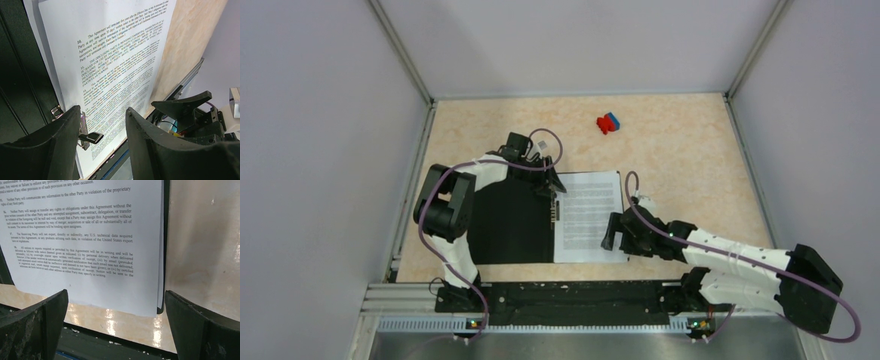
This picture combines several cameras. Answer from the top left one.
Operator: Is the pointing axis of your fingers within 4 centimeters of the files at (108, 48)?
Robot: Yes.
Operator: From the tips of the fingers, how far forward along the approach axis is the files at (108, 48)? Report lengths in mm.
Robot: ~64 millimeters.
